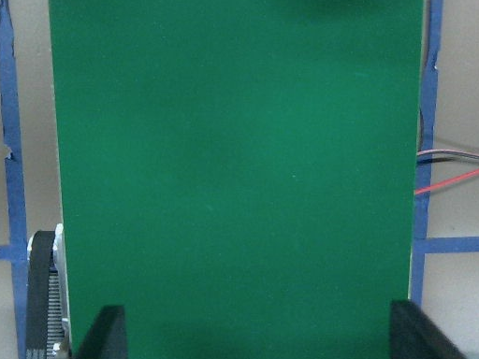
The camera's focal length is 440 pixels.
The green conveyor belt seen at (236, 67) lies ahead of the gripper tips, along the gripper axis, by 3 centimetres.
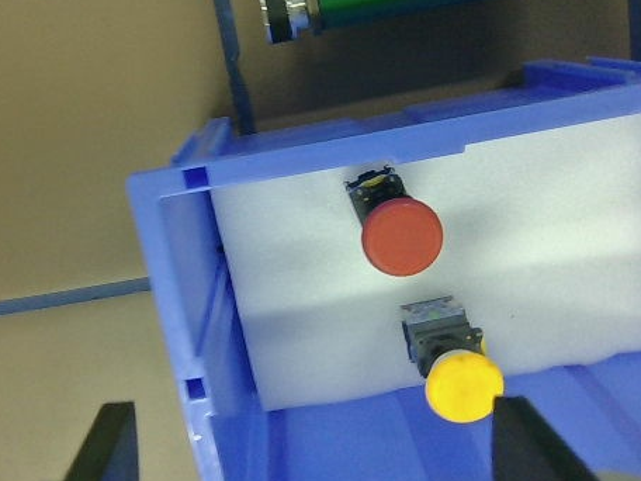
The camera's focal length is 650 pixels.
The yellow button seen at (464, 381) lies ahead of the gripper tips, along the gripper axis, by 16 centimetres.
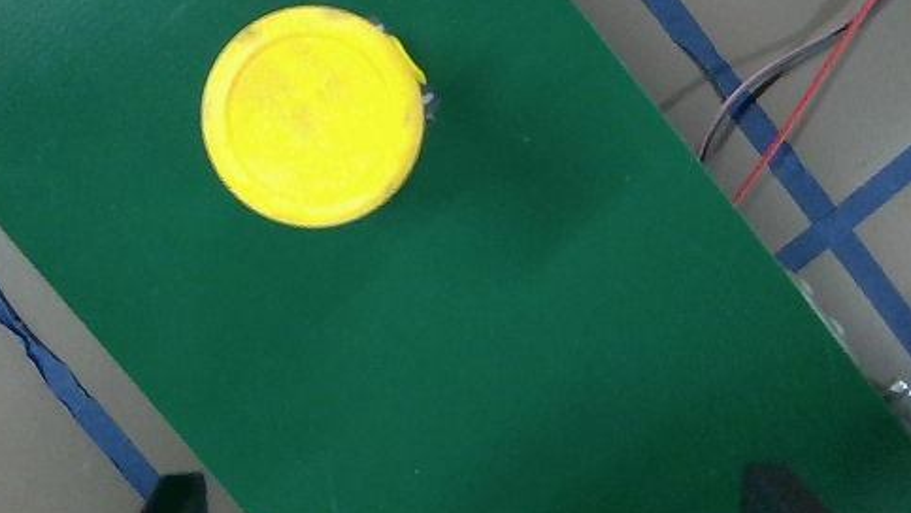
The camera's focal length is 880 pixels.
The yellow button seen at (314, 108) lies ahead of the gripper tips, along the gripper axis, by 2 centimetres.
